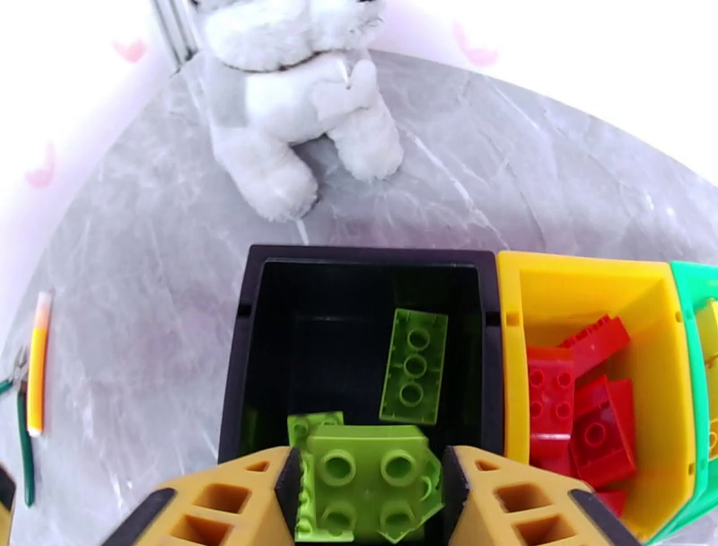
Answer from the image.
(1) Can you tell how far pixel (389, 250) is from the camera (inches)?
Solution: 7.0 inches
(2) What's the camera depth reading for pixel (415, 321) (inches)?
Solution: 8.6 inches
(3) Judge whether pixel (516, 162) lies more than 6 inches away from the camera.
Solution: yep
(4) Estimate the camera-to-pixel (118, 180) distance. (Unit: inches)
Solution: 12.3 inches
